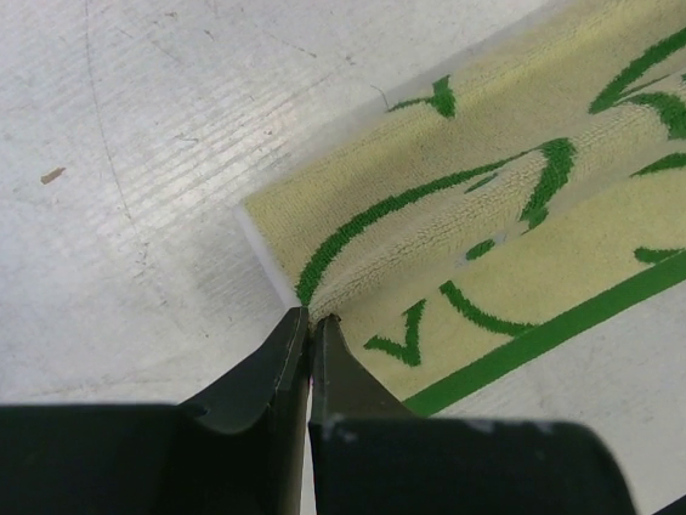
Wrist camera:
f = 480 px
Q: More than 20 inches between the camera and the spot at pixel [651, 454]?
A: no
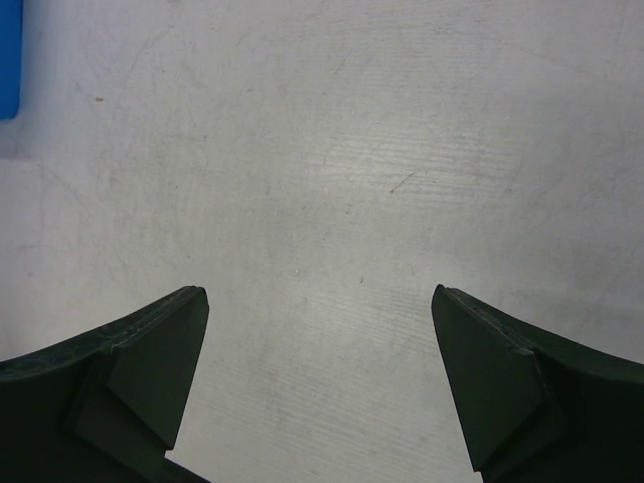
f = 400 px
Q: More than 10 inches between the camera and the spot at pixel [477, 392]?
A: no
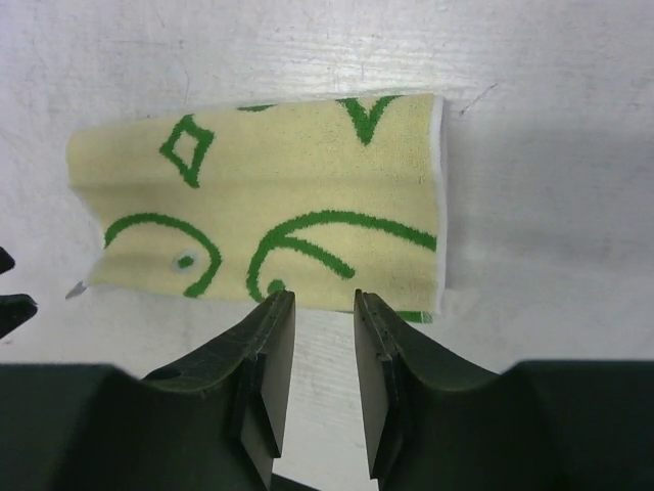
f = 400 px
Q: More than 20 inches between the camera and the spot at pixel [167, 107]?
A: no
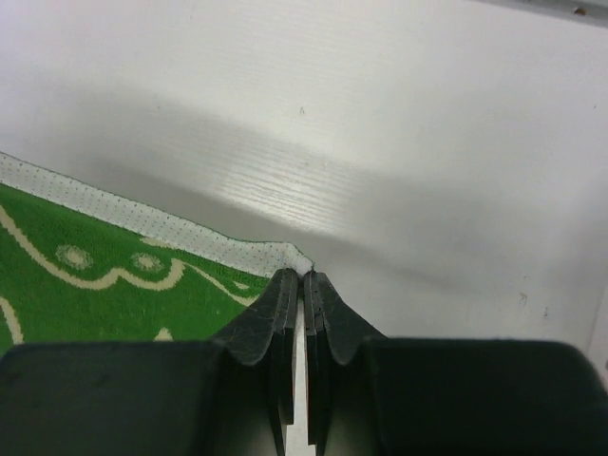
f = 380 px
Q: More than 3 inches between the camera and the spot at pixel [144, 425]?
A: no
